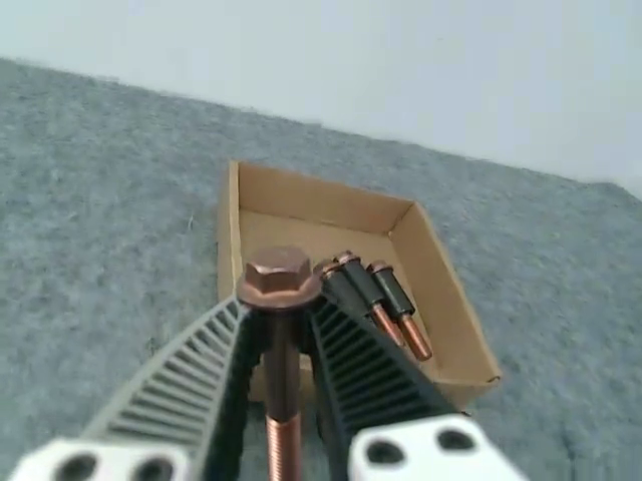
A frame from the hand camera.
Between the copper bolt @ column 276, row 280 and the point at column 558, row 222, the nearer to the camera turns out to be the copper bolt @ column 276, row 280.
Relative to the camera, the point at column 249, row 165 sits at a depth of 318 mm.
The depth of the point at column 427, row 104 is 509 mm.
